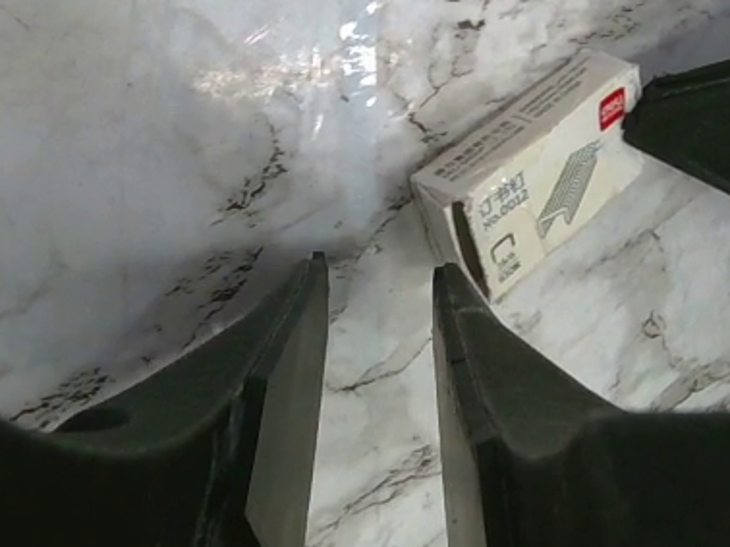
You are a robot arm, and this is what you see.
Q1. How long is the box at its longest point? [metres] Round it.
A1. The actual length of the box is close to 0.06 m.

